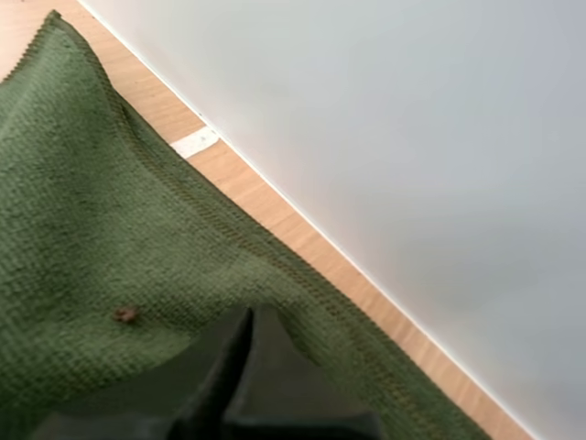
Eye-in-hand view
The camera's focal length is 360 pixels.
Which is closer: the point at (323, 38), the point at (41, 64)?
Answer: Going with the point at (323, 38).
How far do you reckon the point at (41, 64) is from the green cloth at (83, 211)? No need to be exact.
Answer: Estimated: 8 cm.
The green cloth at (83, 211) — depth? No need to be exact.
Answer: Its depth is about 13 cm.
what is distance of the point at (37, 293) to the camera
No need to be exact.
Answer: About 11 cm.
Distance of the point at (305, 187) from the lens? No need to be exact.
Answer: Roughly 15 cm from the viewpoint.
